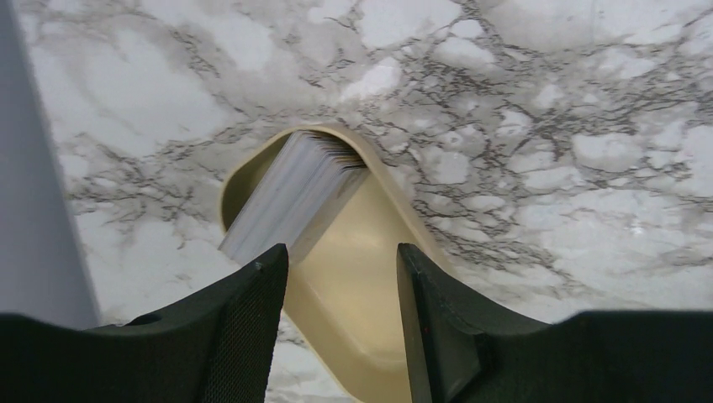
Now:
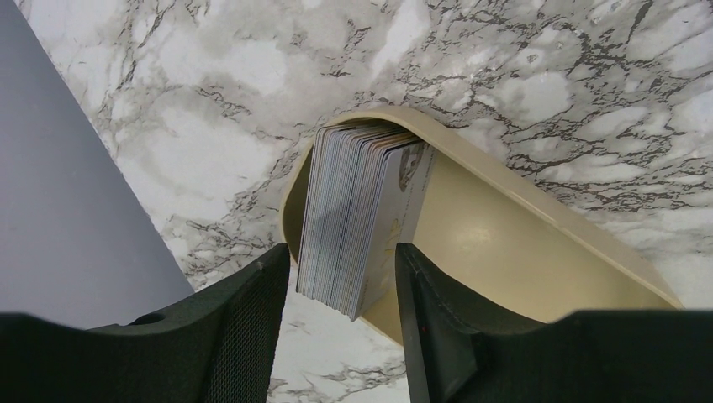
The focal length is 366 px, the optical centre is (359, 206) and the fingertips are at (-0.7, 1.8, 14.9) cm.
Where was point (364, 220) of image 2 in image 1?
[304, 212]
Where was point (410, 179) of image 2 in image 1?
[345, 191]
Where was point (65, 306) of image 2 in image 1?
out of view
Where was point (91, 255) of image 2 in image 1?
out of view
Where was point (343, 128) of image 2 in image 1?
[313, 135]
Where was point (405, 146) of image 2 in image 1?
[355, 167]
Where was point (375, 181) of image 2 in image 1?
[325, 187]
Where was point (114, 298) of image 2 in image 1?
out of view
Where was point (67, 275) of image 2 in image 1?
out of view
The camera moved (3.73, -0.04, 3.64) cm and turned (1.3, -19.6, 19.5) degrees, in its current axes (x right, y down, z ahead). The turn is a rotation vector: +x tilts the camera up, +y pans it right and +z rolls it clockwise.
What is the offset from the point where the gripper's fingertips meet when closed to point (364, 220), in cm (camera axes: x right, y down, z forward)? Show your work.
Same point in image 1: (304, 212)
Lens distortion: small
Corrected for the turn = (304, 212) rotated by (-1.3, 19.6, -19.5) degrees = (435, 217)
Parallax in x = 435 − 364 = 71 px
Pixels from centre = 435 − 359 = 76 px
Depth = (focal length × move right − pixels from centre × move ahead) ÷ parallax = (366 × 3.73 − 76 × 3.64) ÷ 71 = (1365.18 − 276.64) ÷ 71 = 1088.54 ÷ 71 = 15.3 cm
Right of the camera = (x − centre x) × depth ÷ focal length = (364 − 359) × 15.3 ÷ 366 = 0.2 cm
Down from the camera = (y − centre y) × depth ÷ focal length = (220 − 206) × 15.3 ÷ 366 = 0.6 cm
Offset = (right, down, depth) − fingertips = (0.2, 0.6, 15.3) − (-0.7, 1.8, 14.9) = (0.9, -1.2, 0.4) cm
Is that point where the fingertips would close? maybe
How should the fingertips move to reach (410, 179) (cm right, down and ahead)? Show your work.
Same point in image 1: (345, 191)
Lens distortion: small
Corrected for the turn = (345, 191) rotated by (-1.3, 19.6, -19.5) degrees = (468, 183)
Parallax in x = 468 − 410 = 58 px
Pixels from centre = 468 − 359 = 109 px
Depth = (focal length × move right − pixels from centre × move ahead) ÷ parallax = (366 × 3.73 − 109 × 3.64) ÷ 58 = (1365.18 − 396.76) ÷ 58 = 968.42 ÷ 58 = 16.7 cm
Right of the camera = (x − centre x) × depth ÷ focal length = (410 − 359) × 16.7 ÷ 366 = 2.3 cm
Down from the camera = (y − centre y) × depth ÷ focal length = (179 − 206) × 16.7 ÷ 366 = -1.2 cm
Offset = (right, down, depth) − fingertips = (2.3, -1.2, 16.7) − (-0.7, 1.8, 14.9) = (3.0, -3.0, 1.8) cm
Is that point where the fingertips would close? no
